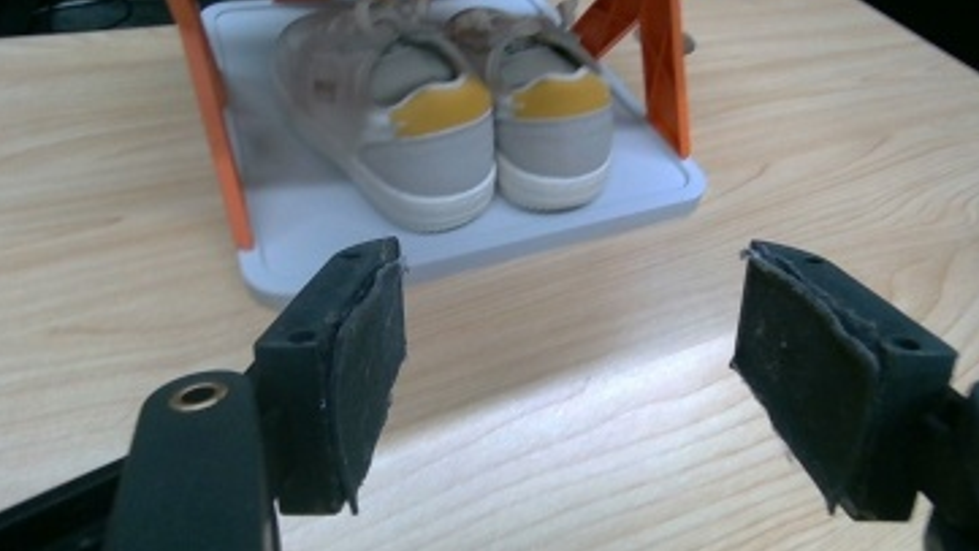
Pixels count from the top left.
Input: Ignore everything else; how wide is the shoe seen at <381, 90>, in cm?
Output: Somewhere near 8.1 centimeters.
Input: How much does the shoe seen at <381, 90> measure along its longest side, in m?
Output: Roughly 0.130 meters.
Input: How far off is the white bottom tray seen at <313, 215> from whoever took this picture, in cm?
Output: Its depth is about 27.8 centimeters.
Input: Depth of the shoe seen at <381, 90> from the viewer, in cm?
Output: Estimated at 24.9 centimeters.
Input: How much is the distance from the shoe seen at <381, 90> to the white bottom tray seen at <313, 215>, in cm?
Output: It comes to 7.0 centimeters.
